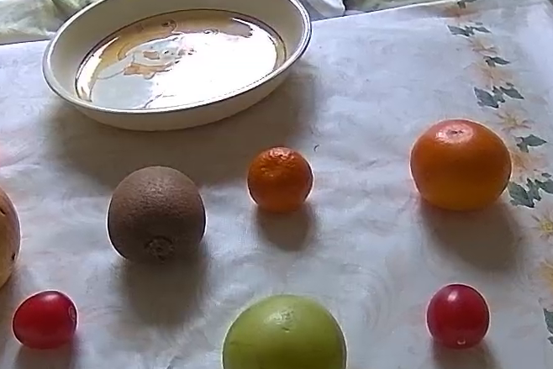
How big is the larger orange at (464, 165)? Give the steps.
Real span ≈ 5.7 cm
Endpoints: (410, 165), (510, 165)
Span in the image = 510 − 410 = 100 px
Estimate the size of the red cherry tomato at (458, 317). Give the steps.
Real span ≈ 3.0 cm
Endpoints: (458, 284), (458, 348)
Span in the image = 348 − 284 = 64 px
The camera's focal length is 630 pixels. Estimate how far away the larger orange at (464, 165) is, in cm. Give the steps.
Depth = focal length × real span ÷ span in the image = 630 × 5.7 ÷ 100 = 35.9 cm
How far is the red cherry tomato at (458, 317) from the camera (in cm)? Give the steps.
Depth = focal length × real span ÷ span in the image = 630 × 3.0 ÷ 64 = 29.5 cm
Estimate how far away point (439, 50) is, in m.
0.467
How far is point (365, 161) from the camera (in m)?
0.386
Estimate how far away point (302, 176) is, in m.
0.343
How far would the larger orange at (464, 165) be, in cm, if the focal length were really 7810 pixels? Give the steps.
Depth = focal length × real span ÷ span in the image = 7810 × 5.7 ÷ 100 = 445.2 cm
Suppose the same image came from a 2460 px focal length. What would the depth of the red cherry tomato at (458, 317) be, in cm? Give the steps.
Depth = focal length × real span ÷ span in the image = 2460 × 3.0 ÷ 64 = 115.3 cm
